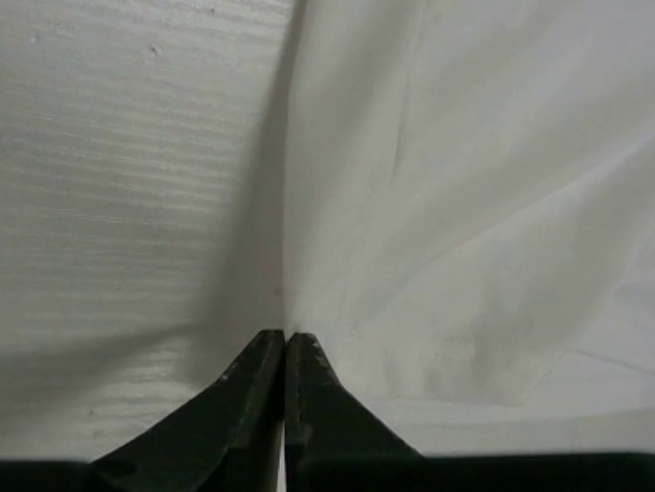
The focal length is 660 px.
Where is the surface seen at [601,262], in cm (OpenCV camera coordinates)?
(10.0, 0.6, 24.4)

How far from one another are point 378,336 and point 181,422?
108mm

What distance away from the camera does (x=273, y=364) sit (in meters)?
0.124

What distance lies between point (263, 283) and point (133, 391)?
1.61 inches

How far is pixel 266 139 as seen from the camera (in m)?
0.157

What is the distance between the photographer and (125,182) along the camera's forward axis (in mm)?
140

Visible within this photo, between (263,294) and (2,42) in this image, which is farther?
(263,294)

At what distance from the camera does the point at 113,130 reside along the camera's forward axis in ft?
0.447

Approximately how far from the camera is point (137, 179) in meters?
0.142

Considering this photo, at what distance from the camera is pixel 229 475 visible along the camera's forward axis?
0.070 metres

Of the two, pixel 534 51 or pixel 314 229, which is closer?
pixel 314 229

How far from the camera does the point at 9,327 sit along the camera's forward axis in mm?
134

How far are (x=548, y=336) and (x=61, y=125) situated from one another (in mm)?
177

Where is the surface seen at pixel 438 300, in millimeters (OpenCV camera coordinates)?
(34, 17, 204)

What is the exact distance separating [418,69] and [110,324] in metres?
0.101

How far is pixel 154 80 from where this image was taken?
139mm

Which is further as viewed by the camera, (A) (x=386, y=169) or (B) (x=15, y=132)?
(A) (x=386, y=169)

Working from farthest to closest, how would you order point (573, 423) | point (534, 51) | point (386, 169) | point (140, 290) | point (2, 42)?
1. point (573, 423)
2. point (534, 51)
3. point (386, 169)
4. point (140, 290)
5. point (2, 42)

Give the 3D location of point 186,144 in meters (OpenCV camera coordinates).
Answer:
(-0.031, -0.023, 0.146)

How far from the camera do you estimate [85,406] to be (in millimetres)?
147

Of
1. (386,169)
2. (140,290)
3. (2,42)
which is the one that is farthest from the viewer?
(386,169)

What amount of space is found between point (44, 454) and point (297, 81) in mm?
104

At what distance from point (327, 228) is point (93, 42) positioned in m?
0.070
